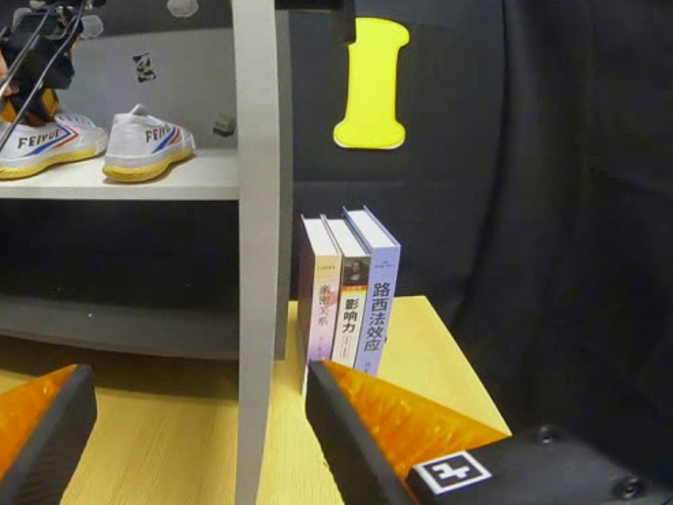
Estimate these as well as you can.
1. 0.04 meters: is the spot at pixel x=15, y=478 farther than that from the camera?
Yes
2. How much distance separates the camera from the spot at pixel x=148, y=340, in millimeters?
About 449 millimeters
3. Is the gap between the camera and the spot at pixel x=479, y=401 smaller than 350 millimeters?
No
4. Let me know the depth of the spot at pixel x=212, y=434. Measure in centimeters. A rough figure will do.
About 47 centimeters
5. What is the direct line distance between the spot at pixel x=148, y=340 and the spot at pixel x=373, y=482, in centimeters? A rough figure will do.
About 42 centimeters
